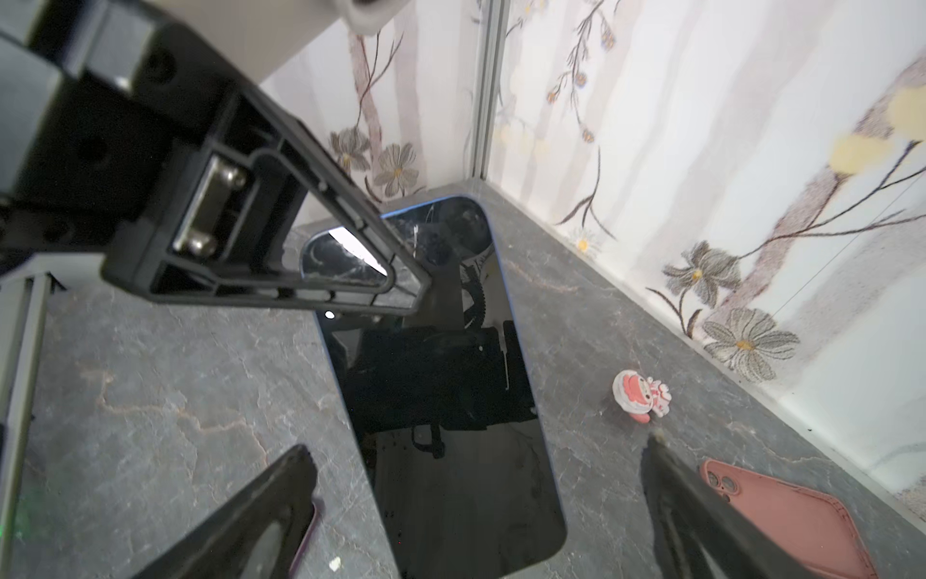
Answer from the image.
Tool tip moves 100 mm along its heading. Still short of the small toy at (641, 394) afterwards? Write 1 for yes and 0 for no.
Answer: 1
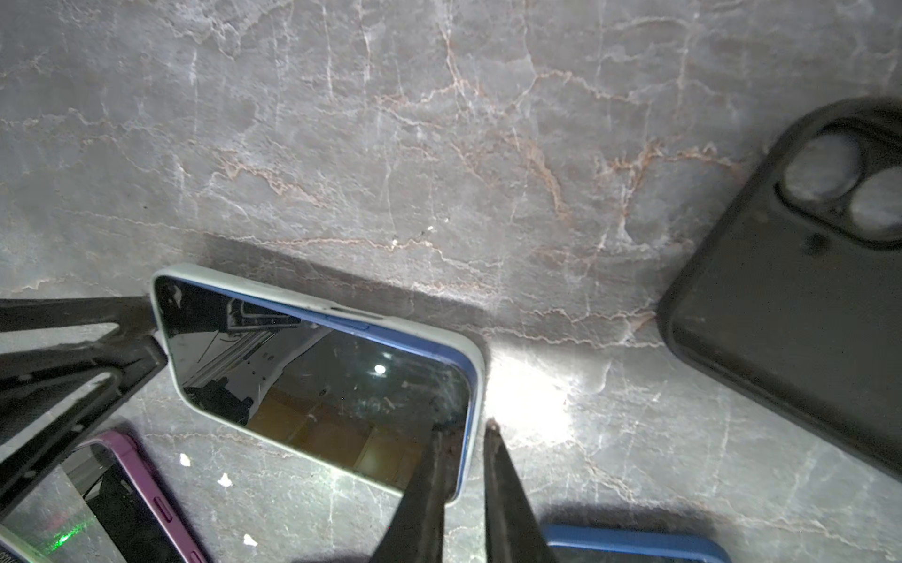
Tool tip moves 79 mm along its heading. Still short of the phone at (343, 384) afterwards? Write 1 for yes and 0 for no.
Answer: 0
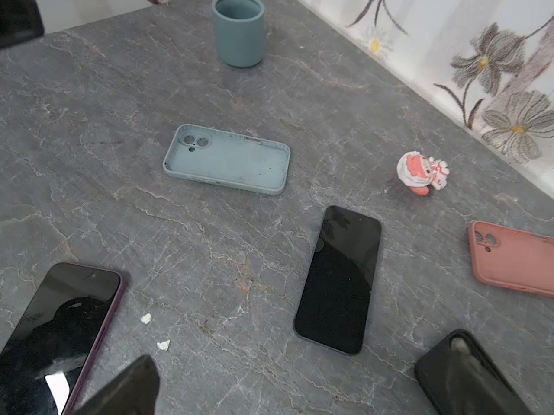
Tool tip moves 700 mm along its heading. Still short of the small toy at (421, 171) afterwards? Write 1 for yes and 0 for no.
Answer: 0
